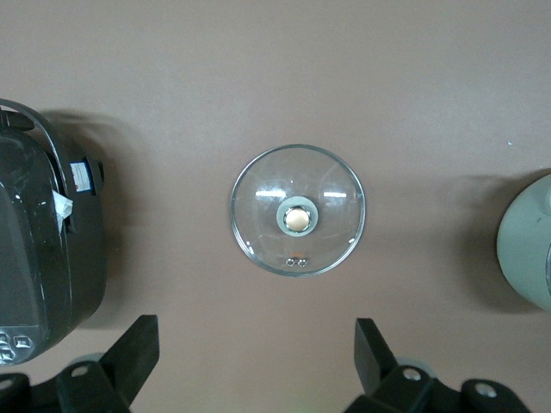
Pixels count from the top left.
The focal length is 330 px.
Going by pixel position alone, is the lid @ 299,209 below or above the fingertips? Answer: above
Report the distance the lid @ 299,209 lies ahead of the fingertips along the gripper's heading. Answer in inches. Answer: approx. 16 in
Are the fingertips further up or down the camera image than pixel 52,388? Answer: up
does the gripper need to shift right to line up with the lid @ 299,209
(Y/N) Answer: Y
